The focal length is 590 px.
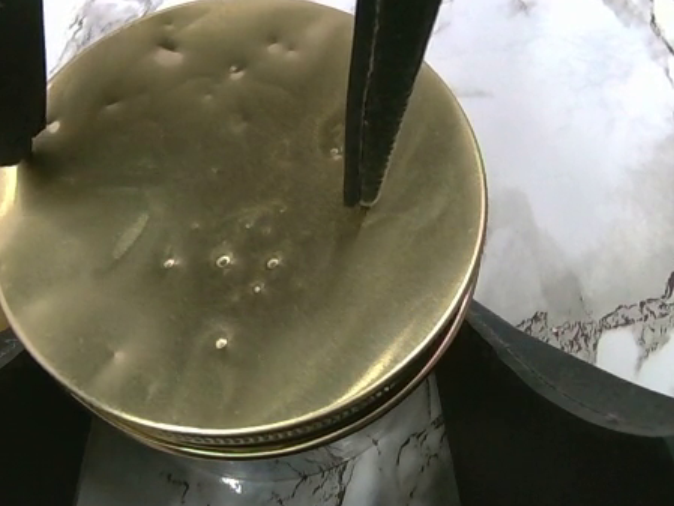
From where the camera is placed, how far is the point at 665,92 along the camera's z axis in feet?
0.629

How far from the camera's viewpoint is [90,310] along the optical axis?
8.4 cm

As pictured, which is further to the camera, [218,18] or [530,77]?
[530,77]

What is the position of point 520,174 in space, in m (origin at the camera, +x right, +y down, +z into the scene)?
(0.054, -0.023, 0.176)

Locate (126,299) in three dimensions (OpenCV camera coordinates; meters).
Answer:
(-0.031, 0.007, 0.085)

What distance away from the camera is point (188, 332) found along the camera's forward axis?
0.083 m

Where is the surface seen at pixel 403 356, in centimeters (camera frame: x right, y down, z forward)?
(0.9, 1.4, 8.3)

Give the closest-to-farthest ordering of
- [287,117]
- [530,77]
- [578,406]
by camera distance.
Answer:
[578,406], [287,117], [530,77]

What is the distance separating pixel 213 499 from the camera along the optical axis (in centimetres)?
13.5

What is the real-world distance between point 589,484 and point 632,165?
0.442ft

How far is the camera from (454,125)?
0.097 metres

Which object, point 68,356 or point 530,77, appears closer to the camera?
point 68,356

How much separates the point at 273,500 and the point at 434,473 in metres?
0.037

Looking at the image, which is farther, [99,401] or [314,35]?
[314,35]

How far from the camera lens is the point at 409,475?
5.43 inches

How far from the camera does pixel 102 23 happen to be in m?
0.207

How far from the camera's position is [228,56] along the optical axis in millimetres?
103

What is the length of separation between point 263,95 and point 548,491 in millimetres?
74

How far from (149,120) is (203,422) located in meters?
0.051

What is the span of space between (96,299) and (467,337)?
69 mm

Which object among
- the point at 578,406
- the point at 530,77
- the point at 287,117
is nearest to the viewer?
the point at 578,406

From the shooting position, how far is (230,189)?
9.2cm

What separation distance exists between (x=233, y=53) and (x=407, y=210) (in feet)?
0.142
